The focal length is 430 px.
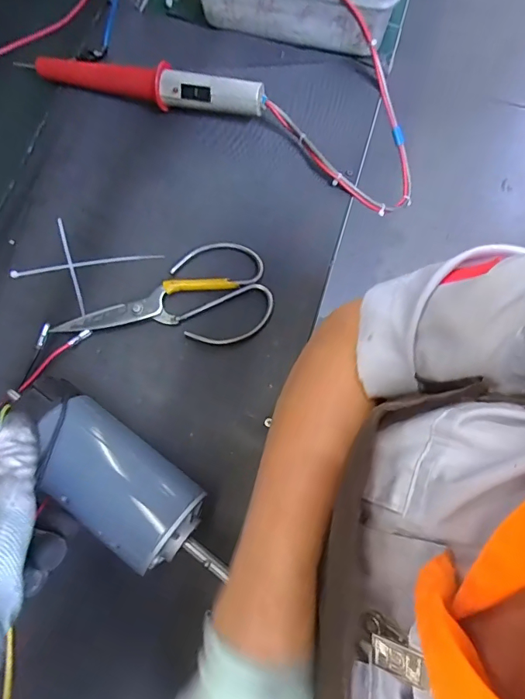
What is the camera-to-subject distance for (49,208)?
1.513 ft

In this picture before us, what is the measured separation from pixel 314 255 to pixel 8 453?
12.26 inches

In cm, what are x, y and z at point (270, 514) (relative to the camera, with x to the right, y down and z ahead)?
(0.4, 9.2, 23.8)

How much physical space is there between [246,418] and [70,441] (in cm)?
14.6

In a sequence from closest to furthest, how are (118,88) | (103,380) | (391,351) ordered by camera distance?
(391,351)
(103,380)
(118,88)

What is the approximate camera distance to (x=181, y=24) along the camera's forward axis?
531 mm

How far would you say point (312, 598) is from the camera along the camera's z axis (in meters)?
0.215

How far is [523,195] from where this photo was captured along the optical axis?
1351 millimetres

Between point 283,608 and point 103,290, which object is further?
point 103,290

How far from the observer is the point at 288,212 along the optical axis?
1.453ft

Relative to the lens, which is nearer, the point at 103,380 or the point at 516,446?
the point at 516,446

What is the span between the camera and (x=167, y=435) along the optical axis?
38.7cm

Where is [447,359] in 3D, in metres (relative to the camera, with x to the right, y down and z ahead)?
(0.098, 0.005, 0.228)

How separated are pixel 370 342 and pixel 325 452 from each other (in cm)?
7.4

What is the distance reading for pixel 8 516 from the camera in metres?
0.243

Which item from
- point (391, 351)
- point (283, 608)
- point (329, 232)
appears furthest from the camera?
point (329, 232)

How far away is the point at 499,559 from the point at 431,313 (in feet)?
0.436

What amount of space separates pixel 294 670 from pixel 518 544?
0.121 metres

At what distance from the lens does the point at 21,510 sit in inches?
9.93

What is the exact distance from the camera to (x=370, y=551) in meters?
0.210

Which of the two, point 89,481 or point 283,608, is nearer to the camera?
point 283,608

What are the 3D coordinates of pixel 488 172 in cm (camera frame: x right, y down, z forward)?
(70.4, -55.0, 135.9)

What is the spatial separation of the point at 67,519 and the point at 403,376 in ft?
0.851
